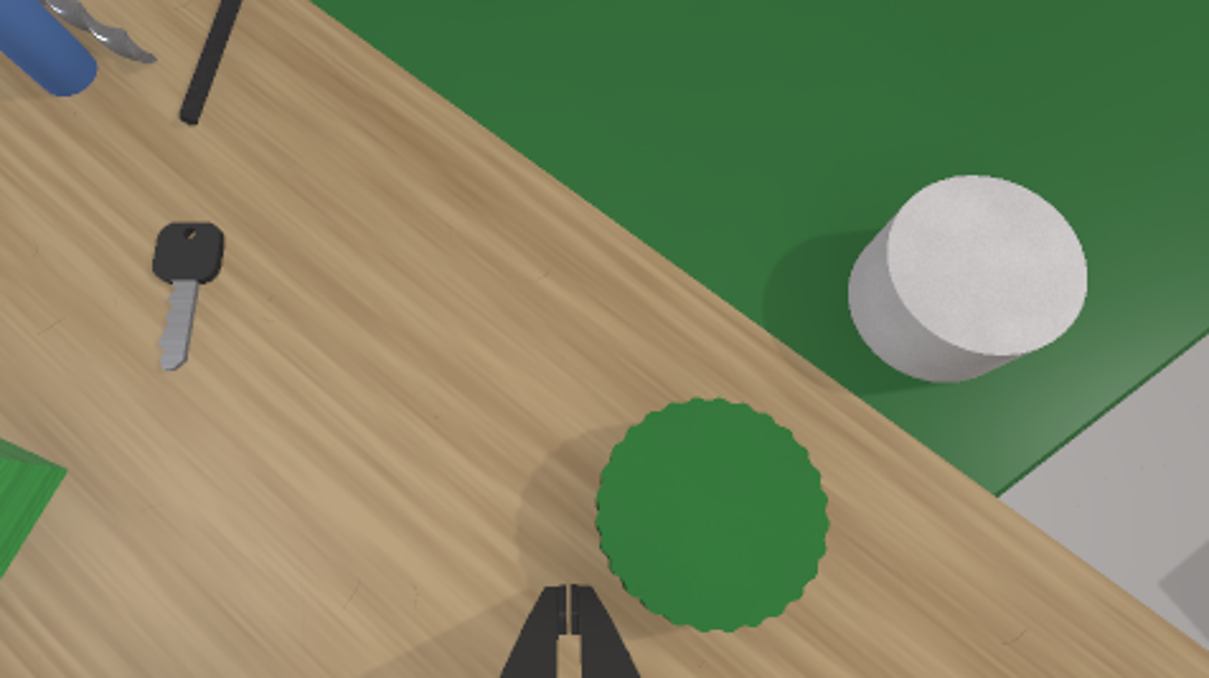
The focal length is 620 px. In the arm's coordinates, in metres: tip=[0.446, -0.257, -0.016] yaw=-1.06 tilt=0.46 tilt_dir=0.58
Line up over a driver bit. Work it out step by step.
Driver bit: at (214, 44)
Spot straight below the gripper: (568, 593)
Error right in the picture ≈ -0.121 m
Error up in the picture ≈ 0.186 m
Picture right, in the arm's axes = (cos(yaw), sin(yaw)) = (cos(-1.06), sin(-1.06)) = (0.489, -0.872)
Picture up, in the arm's axes = (-sin(yaw), cos(yaw)) = (0.872, 0.489)
Move = error right × picture right + error up × picture up = -0.121 × (0.489, -0.872) + 0.186 × (0.872, 0.489) = (0.103, 0.196) m
Goal = tip + move = (0.446, -0.257) + (0.103, 0.196) = (0.549, -0.061) m
Length of the move = √(0.103² + 0.196²) = 0.221 m
Already lined up (within 0.02 m)? 0.221 ≥ 0.02, so no
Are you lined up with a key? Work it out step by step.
Key: at (186, 278)
Spot straight below the gripper: (568, 593)
Error right in the picture ≈ -0.120 m
Error up in the picture ≈ 0.098 m
Picture right, in the arm's axes = (cos(yaw), sin(yaw)) = (cos(-1.06), sin(-1.06)) = (0.489, -0.872)
Picture up, in the arm's axes = (-sin(yaw), cos(yaw)) = (0.872, 0.489)
Move = error right × picture right + error up × picture up = -0.120 × (0.489, -0.872) + 0.098 × (0.872, 0.489) = (0.027, 0.153) m
Goal = tip + move = (0.446, -0.257) + (0.027, 0.153) = (0.473, -0.104) m
Length of the move = √(0.027² + 0.153²) = 0.155 m
Lined up (within 0.02 m)? 0.155 ≥ 0.02, so no
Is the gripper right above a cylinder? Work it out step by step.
Cylinder: at (3, 8)
Spot straight below the gripper: (568, 593)
Error right in the picture ≈ -0.167 m
Error up in the picture ≈ 0.174 m
Picture right, in the arm's axes = (cos(yaw), sin(yaw)) = (cos(-1.06), sin(-1.06)) = (0.489, -0.872)
Picture up, in the arm's axes = (-sin(yaw), cos(yaw)) = (0.872, 0.489)
Move = error right × picture right + error up × picture up = -0.167 × (0.489, -0.872) + 0.174 × (0.872, 0.489) = (0.070, 0.231) m
Goal = tip + move = (0.446, -0.257) + (0.070, 0.231) = (0.516, -0.026) m
Length of the move = √(0.070² + 0.231²) = 0.241 m
Lined up (within 0.02 m)? 0.241 ≥ 0.02, so no
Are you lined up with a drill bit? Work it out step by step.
Drill bit: at (72, 11)
Spot straight below the gripper: (568, 593)
Error right in the picture ≈ -0.172 m
Error up in the picture ≈ 0.200 m
Picture right, in the arm's axes = (cos(yaw), sin(yaw)) = (cos(-1.06), sin(-1.06)) = (0.489, -0.872)
Picture up, in the arm's axes = (-sin(yaw), cos(yaw)) = (0.872, 0.489)
Move = error right × picture right + error up × picture up = -0.172 × (0.489, -0.872) + 0.200 × (0.872, 0.489) = (0.090, 0.248) m
Goal = tip + move = (0.446, -0.257) + (0.090, 0.248) = (0.536, -0.009) m
Length of the move = √(0.090² + 0.248²) = 0.264 m
Lined up (within 0.02 m)? 0.264 ≥ 0.02, so no
